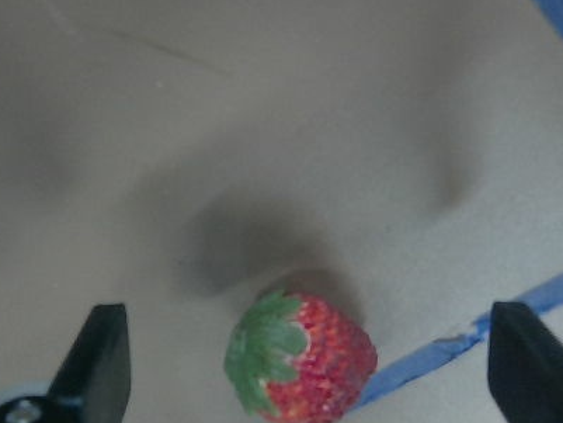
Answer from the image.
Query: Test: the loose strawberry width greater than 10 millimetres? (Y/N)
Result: Y.
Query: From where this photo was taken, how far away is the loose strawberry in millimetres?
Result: 146
